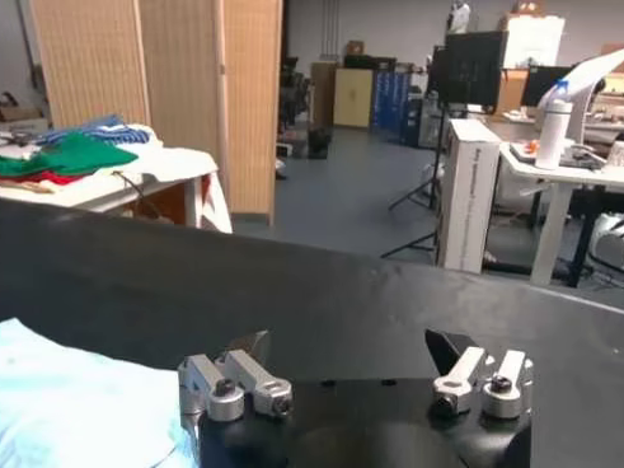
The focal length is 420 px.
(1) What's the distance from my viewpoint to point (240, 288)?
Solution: Approximately 0.53 m.
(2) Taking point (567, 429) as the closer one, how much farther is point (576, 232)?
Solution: It's 2.63 m farther away.
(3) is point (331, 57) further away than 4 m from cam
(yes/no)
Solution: yes
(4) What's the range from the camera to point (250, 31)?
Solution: Point (250, 31) sits about 2.40 m away.
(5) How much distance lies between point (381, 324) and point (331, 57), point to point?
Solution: About 7.11 m apart.
